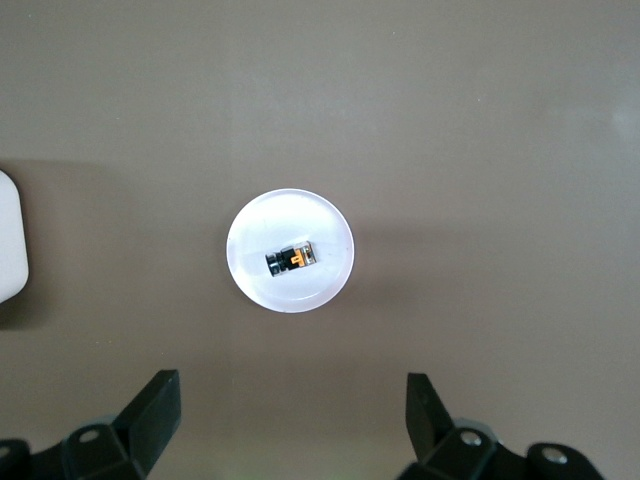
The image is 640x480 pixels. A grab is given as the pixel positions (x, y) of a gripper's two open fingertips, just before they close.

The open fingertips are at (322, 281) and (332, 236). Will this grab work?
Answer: No

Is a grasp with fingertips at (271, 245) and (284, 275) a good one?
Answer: Yes

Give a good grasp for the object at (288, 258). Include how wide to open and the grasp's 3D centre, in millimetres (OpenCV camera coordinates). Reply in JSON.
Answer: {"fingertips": [[286, 240], [297, 271]], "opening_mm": 50, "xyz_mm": [-45, 21, 572]}

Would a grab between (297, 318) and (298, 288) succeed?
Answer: Yes

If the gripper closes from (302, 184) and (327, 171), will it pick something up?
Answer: No

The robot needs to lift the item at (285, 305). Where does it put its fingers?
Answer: [[329, 263], [356, 271]]

